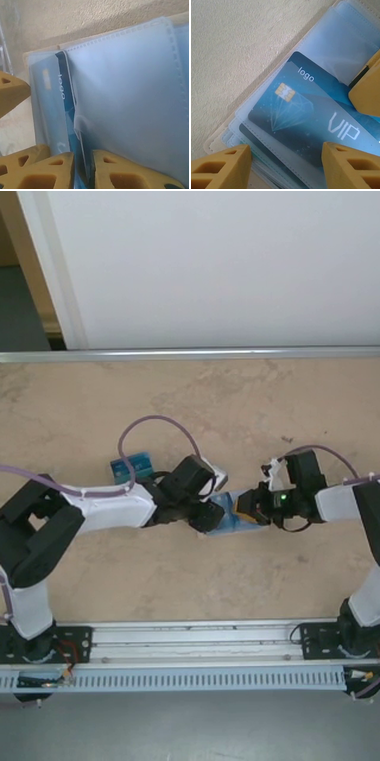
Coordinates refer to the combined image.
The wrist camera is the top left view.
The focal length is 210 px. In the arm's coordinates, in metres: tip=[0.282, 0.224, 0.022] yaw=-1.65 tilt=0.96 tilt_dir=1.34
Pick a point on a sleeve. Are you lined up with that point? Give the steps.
Sleeve: at (136, 96)
Going straight down, the gripper lands at: (89, 157)
Offset right in the picture ≈ 0.019 m
Offset up in the picture ≈ 0.036 m
Picture right, in the arm's axes = (cos(yaw), sin(yaw)) = (cos(-1.65), sin(-1.65)) = (-0.079, -0.997)
Picture up, in the arm's axes = (-sin(yaw), cos(yaw)) = (0.997, -0.079)
Move = offset right × picture right + offset up × picture up = 0.019 × (-0.079, -0.997) + 0.036 × (0.997, -0.079) = (0.034, -0.022) m
New position = tip + move = (0.282, 0.224) + (0.034, -0.022) = (0.316, 0.202) m
Distance to move = √(0.034² + (-0.022)²) = 0.040 m
Lined up (within 0.02 m)? 0.040 ≥ 0.02, so no
